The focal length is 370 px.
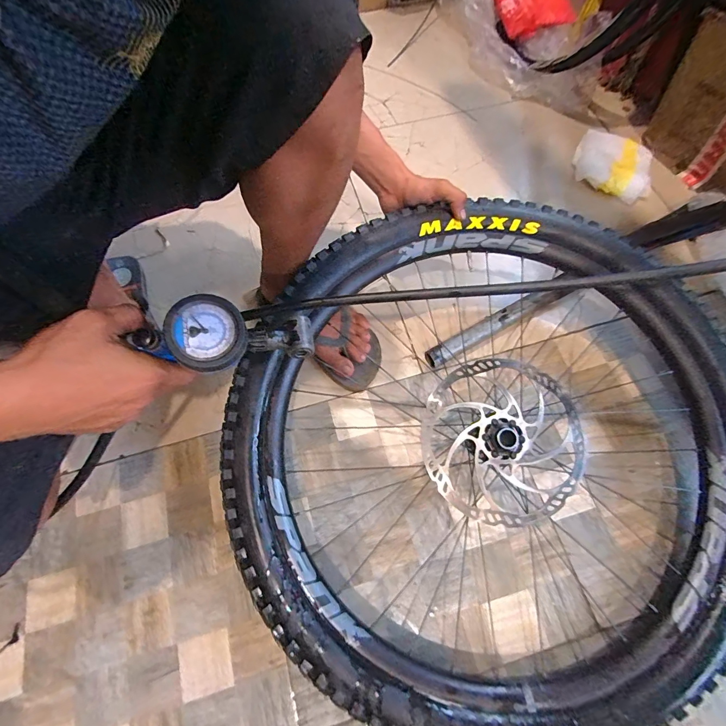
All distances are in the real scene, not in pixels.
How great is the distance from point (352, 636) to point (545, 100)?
109.9cm

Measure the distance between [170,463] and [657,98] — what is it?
1148 millimetres

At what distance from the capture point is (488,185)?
77.5 cm

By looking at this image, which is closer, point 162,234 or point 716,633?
point 716,633

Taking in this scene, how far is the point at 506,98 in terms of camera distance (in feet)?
2.903

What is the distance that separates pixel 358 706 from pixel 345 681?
0.026m

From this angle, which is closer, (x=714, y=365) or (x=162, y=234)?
(x=714, y=365)

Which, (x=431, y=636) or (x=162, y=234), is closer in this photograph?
(x=431, y=636)

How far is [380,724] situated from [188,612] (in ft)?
0.907

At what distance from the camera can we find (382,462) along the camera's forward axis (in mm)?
565

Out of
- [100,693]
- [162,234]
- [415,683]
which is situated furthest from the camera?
[162,234]

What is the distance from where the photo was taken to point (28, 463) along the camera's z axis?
32.2 cm

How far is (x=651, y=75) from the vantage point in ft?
2.503

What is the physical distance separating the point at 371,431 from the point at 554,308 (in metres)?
0.382

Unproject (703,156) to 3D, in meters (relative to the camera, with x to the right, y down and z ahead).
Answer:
(0.662, -0.402, 0.716)

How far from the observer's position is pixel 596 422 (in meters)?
0.581

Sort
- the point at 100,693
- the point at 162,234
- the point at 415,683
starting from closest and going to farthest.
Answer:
the point at 415,683 → the point at 100,693 → the point at 162,234

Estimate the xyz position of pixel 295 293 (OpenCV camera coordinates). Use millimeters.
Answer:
(-92, -95, 499)

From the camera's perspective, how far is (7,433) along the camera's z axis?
0.259 m

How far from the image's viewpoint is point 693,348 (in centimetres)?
49.9

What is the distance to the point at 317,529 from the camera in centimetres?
53.5

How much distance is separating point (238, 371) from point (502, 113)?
888mm

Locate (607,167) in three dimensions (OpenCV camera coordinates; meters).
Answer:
(0.477, -0.383, 0.719)
